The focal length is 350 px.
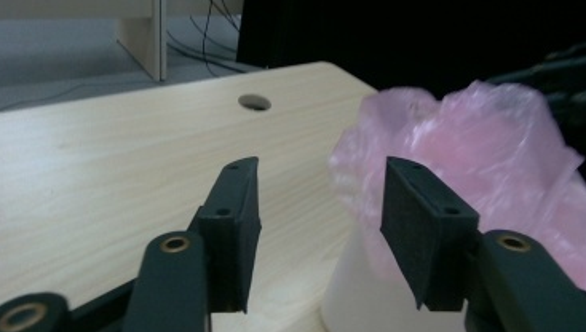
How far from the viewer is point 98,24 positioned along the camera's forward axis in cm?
214.9

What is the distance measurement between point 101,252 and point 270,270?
13.8 centimetres

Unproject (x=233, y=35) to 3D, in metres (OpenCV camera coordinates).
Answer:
(-0.395, -0.873, 2.303)

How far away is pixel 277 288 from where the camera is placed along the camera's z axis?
0.290m

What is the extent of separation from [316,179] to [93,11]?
4.757 feet

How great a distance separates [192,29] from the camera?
7.445 feet

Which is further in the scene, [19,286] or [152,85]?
[152,85]

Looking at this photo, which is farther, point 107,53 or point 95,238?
point 107,53

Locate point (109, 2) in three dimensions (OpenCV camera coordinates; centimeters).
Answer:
(-75.9, -67.7, 141.2)

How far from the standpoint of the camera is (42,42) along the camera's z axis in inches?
71.76

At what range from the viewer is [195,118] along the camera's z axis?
1.478 ft

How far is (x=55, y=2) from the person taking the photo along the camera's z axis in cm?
129.3

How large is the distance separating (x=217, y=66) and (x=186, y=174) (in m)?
1.719

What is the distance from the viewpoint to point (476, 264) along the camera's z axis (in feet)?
0.223

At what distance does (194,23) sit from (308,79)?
6.561ft

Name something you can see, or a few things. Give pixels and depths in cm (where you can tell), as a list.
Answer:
- white bin (369, 304): 22.9 cm
- table (99, 176): 34.0 cm
- pink bag (475, 139)

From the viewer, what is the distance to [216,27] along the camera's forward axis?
235.3cm

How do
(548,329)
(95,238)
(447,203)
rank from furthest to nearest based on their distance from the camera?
(95,238) → (447,203) → (548,329)
